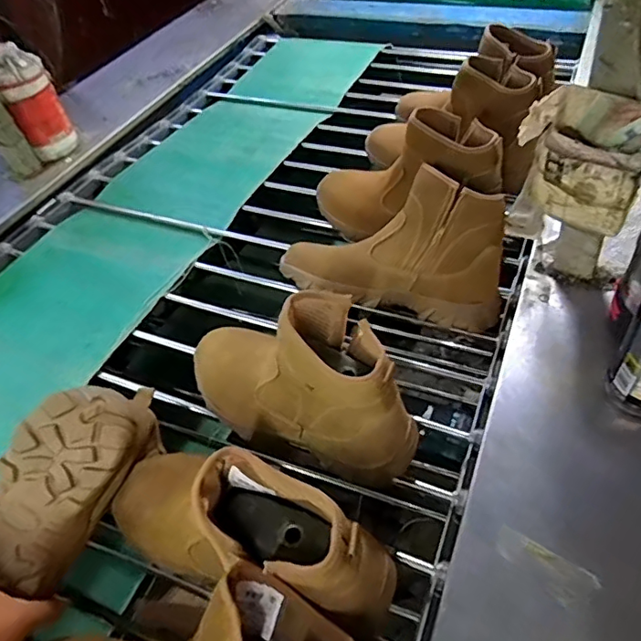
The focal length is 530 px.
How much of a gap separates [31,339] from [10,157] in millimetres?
390

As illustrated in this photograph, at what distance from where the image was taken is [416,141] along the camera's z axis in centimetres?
65.0

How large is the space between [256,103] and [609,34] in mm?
856

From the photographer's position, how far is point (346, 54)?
4.108 feet

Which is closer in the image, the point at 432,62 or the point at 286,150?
the point at 286,150

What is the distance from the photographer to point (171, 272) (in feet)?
2.700

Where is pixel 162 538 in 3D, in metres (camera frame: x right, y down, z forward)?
(-0.141, 0.196, 0.524)

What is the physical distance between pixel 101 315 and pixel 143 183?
334 mm

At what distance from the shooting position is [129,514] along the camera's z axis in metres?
0.529

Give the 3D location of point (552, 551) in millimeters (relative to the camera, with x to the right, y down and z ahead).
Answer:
(204, 200, 460)

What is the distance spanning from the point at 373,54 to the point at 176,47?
48.1 cm

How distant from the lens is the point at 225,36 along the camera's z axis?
1.316m

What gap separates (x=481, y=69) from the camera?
71.4 cm

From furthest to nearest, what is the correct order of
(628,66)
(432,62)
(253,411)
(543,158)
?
(432,62), (253,411), (543,158), (628,66)

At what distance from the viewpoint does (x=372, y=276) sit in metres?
0.659

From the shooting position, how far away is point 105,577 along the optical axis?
0.908 meters

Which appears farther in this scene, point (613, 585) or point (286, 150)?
point (286, 150)

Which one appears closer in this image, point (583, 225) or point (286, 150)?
point (583, 225)

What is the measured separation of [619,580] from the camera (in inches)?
17.18

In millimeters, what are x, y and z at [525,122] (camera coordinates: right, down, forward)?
(223, -216, 541)

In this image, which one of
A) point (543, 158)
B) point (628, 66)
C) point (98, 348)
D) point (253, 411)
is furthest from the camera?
point (98, 348)

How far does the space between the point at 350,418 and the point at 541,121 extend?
0.356 metres

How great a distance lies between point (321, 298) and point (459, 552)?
257 mm
